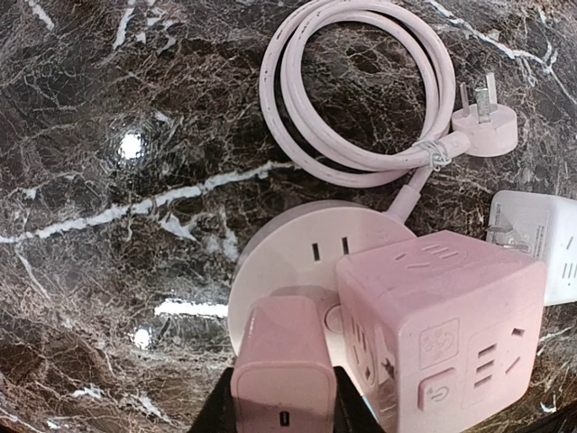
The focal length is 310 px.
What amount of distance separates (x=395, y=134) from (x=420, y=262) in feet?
0.26

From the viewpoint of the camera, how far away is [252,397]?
7.1cm

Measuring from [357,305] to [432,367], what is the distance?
0.108ft

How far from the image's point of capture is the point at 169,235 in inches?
5.91

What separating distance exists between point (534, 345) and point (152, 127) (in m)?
0.19

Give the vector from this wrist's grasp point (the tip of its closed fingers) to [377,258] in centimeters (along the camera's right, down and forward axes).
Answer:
(3.4, -3.9, 2.0)

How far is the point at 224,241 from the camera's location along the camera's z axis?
15.2 centimetres

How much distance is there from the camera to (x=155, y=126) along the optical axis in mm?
142

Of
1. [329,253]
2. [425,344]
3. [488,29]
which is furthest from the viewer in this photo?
[488,29]

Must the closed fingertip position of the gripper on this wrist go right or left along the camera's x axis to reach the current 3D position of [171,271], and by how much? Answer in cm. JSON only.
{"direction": "left", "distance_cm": 5.9}

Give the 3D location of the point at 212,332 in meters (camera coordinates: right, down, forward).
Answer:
(-0.038, 0.063, 0.159)

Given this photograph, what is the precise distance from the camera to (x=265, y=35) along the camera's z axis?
0.456 feet

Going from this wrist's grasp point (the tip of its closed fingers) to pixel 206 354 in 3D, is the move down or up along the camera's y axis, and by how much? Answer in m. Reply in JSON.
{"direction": "down", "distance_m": 0.024}

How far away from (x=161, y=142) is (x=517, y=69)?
0.23 metres

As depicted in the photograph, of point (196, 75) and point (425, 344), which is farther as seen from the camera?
point (196, 75)

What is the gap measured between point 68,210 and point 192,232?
75mm

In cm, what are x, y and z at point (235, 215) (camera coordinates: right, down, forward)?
(-2.2, -0.1, 15.1)

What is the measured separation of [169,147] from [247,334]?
10.0 cm

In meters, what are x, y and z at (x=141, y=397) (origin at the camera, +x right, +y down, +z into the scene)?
(-0.089, 0.115, 0.162)

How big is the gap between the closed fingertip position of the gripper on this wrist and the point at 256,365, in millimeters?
29

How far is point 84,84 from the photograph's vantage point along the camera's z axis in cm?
13.5

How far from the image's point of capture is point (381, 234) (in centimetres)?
12.5

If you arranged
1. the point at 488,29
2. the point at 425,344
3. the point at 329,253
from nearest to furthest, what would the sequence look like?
the point at 425,344, the point at 329,253, the point at 488,29

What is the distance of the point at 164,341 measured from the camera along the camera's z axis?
0.518ft

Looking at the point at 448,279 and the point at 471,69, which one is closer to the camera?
the point at 448,279

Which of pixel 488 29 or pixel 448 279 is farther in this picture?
pixel 488 29

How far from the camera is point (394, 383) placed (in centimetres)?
7.3
